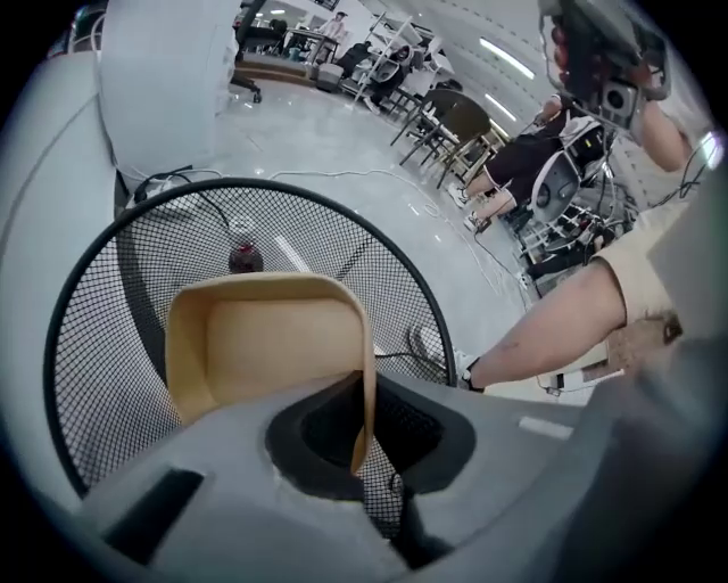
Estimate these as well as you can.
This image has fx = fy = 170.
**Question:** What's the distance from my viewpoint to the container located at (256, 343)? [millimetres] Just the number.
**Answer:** 128

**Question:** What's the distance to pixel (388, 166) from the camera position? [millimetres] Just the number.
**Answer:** 1007

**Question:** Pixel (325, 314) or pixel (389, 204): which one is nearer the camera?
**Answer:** pixel (325, 314)

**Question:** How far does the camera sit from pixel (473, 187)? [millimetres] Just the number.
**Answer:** 1362

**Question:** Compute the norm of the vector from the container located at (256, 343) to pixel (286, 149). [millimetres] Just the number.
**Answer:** 832

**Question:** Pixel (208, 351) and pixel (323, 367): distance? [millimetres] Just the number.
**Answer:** 119

